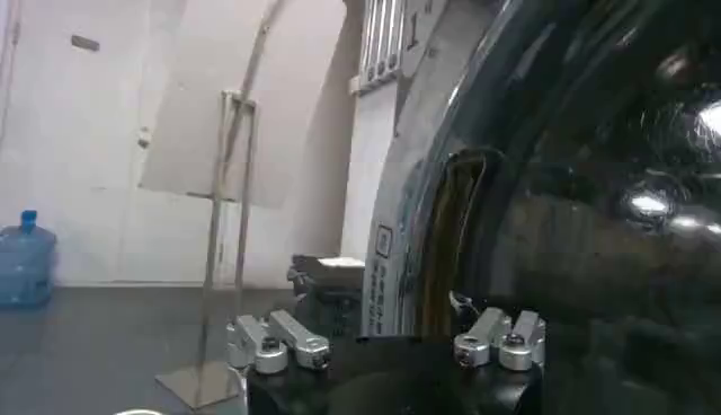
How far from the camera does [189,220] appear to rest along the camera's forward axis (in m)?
2.59

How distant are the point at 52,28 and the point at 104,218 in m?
1.18

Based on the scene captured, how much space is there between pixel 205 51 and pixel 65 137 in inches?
70.50

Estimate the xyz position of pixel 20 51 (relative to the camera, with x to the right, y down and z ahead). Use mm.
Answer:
(-2025, -951, 2152)

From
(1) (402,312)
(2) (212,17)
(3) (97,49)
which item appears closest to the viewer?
(1) (402,312)

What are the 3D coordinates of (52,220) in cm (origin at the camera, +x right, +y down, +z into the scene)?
(-191.2, 4.8, 222.8)

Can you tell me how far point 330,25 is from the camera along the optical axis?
1355 millimetres

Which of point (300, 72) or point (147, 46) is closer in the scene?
point (300, 72)

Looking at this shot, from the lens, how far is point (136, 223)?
2442 millimetres

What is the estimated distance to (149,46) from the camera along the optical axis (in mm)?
2454

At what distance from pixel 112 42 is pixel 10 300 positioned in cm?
163.9

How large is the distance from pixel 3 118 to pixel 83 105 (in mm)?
393

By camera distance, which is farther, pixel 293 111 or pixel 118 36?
pixel 118 36

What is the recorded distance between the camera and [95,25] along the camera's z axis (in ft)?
7.58

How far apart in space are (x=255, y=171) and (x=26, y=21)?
205.4 cm

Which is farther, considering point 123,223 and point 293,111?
point 123,223

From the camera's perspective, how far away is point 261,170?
1.34 meters

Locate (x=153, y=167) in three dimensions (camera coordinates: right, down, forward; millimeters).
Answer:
(-641, -138, 1114)

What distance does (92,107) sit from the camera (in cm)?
232.0

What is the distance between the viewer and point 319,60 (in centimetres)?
137.1

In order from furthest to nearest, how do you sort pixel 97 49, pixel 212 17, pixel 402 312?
1. pixel 97 49
2. pixel 212 17
3. pixel 402 312

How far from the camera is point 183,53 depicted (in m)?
1.07

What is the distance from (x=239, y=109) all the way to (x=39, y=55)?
6.266ft
